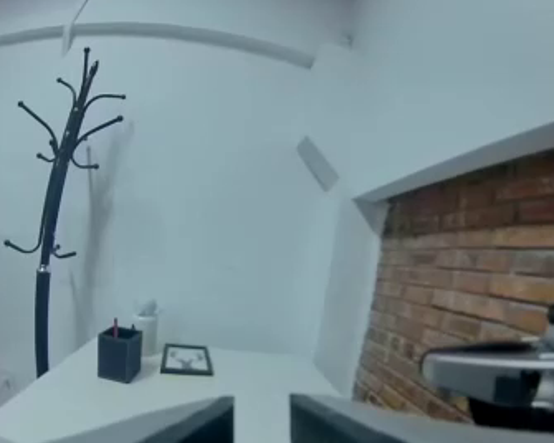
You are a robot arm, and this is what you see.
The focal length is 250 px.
the surface at (113, 204) vs the pen holder @ (116, 356), which is further away
1: the surface at (113, 204)
2: the pen holder @ (116, 356)
-> 1
Find the distance between the pen holder @ (116, 356) and the surface at (301, 76).
1: 0.800 m
2: 1.416 m
-> 2
Compute the depth of the surface at (78, 331) in camera coordinates.
1: 0.270 m
2: 0.456 m
3: 0.772 m
-> 3
What's the distance from my viewpoint to the surface at (460, 295)?
1: 0.383 m
2: 0.574 m
-> 2
